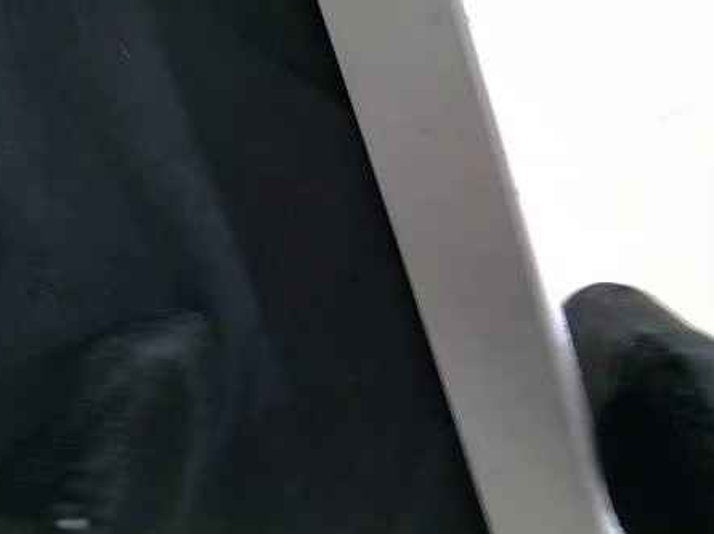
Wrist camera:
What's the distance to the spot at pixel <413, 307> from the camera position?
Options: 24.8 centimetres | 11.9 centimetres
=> 11.9 centimetres
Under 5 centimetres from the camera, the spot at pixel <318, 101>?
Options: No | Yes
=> No
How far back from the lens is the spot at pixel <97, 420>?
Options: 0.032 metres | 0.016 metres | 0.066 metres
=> 0.066 metres
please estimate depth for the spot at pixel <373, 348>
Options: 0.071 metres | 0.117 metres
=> 0.117 metres
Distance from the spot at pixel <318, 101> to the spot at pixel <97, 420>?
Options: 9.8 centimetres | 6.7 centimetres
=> 6.7 centimetres
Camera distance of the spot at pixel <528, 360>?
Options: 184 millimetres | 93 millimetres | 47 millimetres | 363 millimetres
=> 93 millimetres
